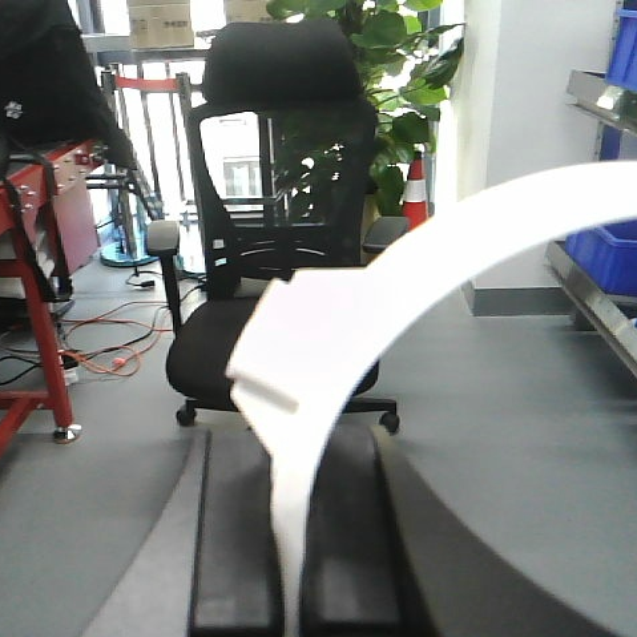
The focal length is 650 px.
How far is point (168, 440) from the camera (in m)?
1.882
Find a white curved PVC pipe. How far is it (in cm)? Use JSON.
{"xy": [319, 329], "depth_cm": 9.3}
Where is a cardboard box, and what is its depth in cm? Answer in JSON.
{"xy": [160, 25], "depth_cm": 268.0}
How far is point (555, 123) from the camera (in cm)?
204.5
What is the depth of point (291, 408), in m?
0.089
